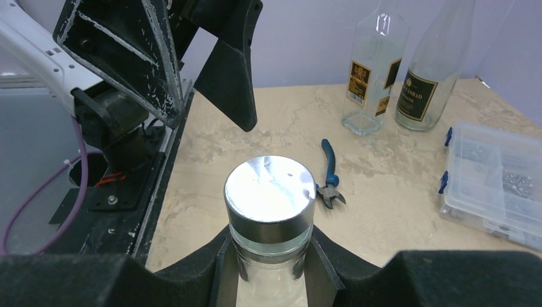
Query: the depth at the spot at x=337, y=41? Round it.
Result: ~0.63 metres
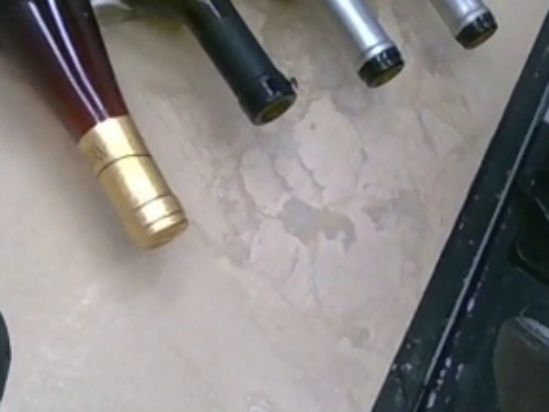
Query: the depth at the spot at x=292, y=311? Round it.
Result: ~0.45 metres
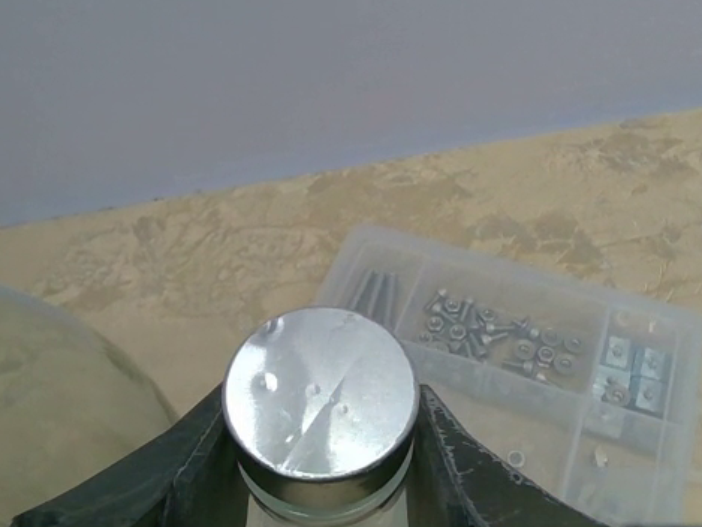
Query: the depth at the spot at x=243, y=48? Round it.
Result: ~0.41 metres
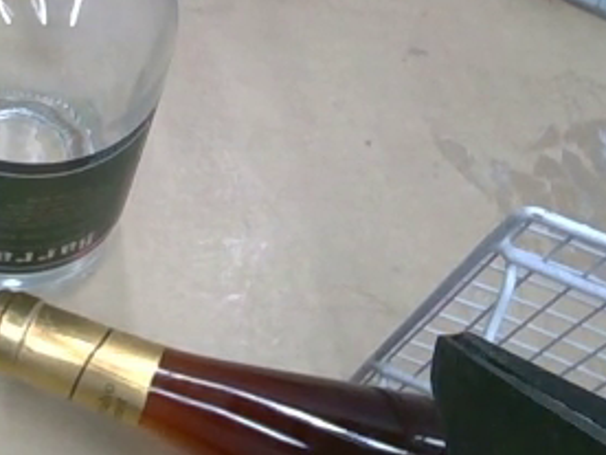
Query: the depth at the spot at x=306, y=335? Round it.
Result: ~0.41 metres
